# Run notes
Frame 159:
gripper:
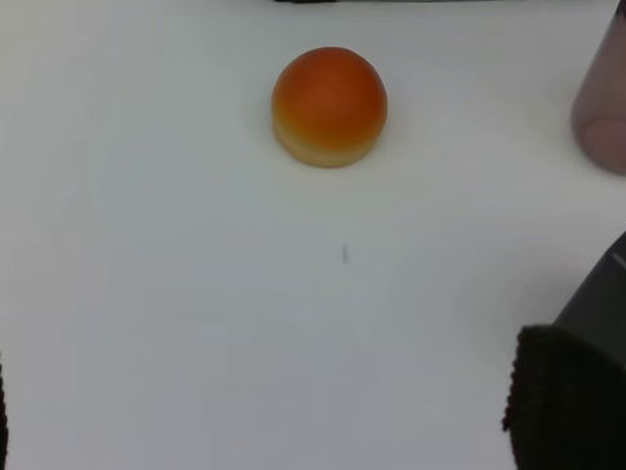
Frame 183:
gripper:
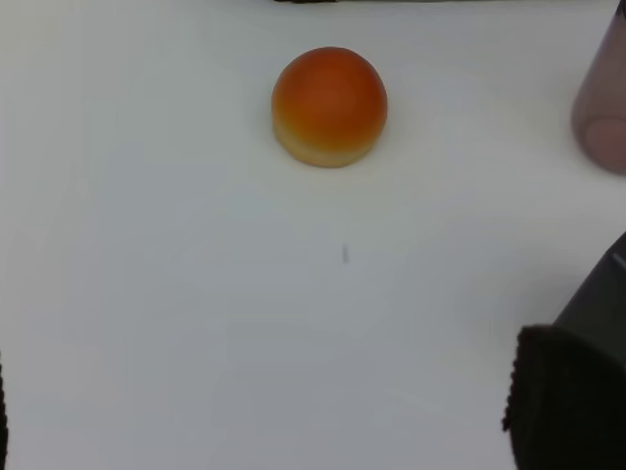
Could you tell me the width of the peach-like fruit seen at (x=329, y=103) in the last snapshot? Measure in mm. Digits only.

64

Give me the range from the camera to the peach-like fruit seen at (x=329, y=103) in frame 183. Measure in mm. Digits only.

423

